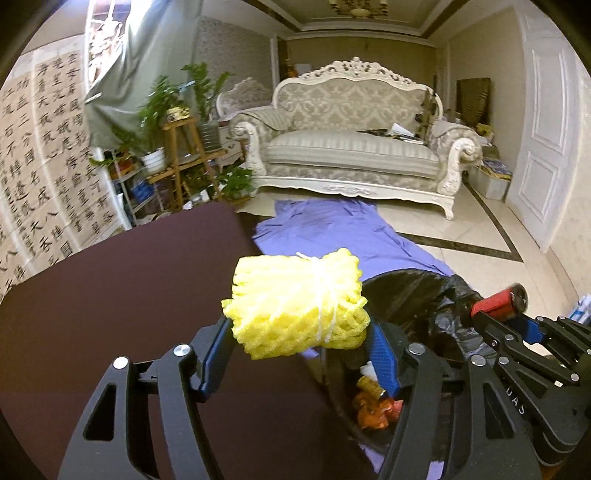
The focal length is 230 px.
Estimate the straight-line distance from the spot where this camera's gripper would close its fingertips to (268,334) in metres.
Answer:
0.043

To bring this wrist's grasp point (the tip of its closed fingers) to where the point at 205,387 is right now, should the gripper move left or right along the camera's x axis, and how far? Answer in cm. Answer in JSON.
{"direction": "left", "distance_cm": 3.1}

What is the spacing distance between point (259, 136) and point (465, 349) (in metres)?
1.684

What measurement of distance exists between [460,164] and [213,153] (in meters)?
1.673

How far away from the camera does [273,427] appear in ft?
0.390

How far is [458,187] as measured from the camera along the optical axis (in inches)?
49.54

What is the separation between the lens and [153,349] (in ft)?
0.538

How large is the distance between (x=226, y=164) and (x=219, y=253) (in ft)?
8.153

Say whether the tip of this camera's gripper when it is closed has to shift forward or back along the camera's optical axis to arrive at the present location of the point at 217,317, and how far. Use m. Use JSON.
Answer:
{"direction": "forward", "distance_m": 0.066}

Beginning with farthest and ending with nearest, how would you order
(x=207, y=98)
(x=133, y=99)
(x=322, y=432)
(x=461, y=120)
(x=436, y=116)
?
(x=461, y=120) → (x=436, y=116) → (x=207, y=98) → (x=133, y=99) → (x=322, y=432)

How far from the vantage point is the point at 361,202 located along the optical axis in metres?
1.591

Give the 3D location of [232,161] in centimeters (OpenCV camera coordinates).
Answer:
(-80.6, -105.9, 253.5)

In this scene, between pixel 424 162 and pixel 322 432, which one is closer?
pixel 322 432

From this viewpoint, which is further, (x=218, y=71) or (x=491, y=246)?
(x=218, y=71)

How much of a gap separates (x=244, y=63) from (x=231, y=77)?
513 millimetres

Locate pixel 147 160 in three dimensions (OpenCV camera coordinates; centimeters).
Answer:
(-89.6, -52.7, 104.9)

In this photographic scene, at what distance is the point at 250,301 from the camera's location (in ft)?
0.311

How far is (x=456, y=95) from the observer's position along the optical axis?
243.1 cm

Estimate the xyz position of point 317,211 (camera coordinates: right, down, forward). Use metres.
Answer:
(0.126, -0.259, 1.547)

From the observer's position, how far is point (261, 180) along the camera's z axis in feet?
5.529

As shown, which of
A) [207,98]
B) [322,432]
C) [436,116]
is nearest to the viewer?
[322,432]

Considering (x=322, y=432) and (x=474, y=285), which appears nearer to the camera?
(x=322, y=432)

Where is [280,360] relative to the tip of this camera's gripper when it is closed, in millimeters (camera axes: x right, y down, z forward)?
(-14, 52, 31)

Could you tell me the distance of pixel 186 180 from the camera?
134.1 centimetres

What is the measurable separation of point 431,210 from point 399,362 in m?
1.793

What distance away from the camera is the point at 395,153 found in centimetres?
128.9

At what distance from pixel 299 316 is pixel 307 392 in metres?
0.090
